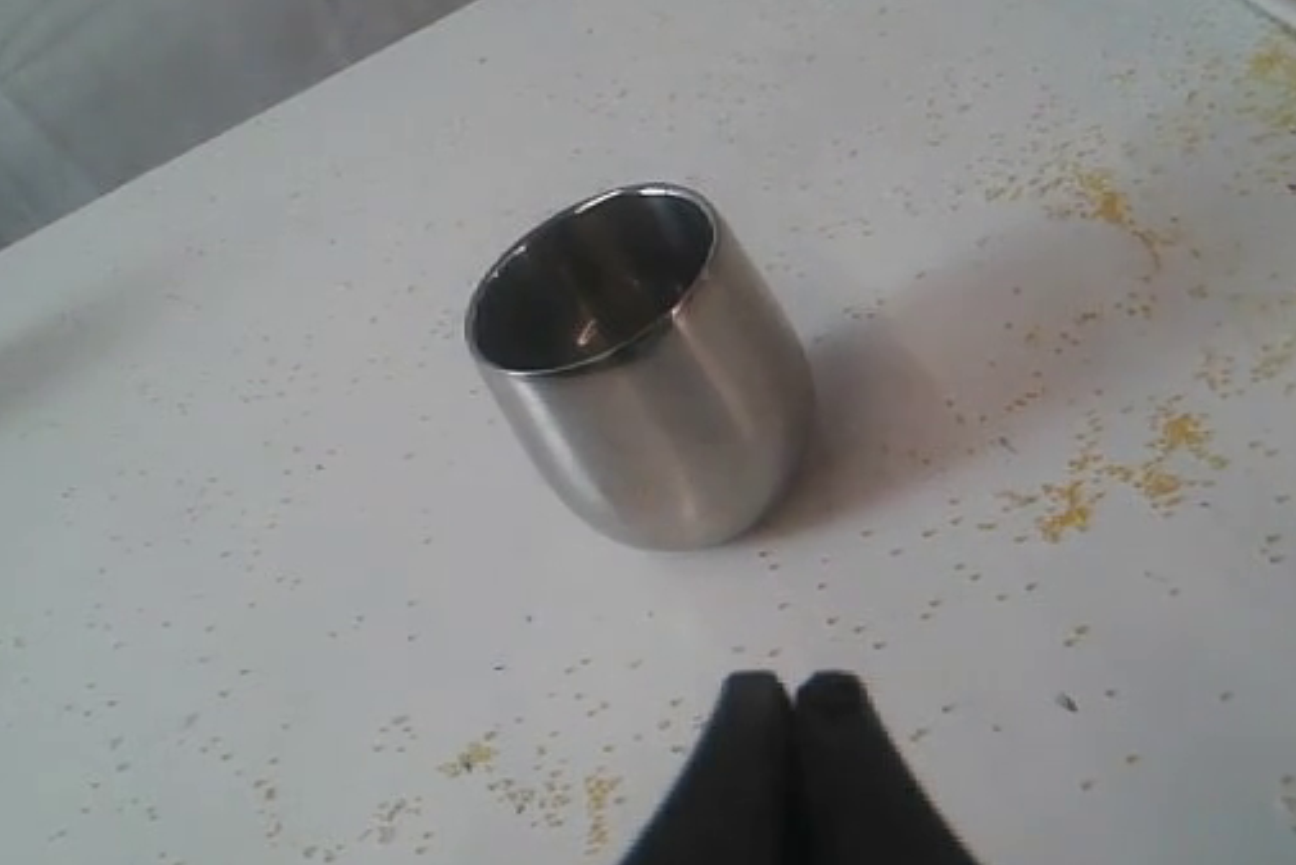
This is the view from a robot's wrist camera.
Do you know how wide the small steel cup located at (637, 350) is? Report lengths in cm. Somewhere near 6.9 cm.
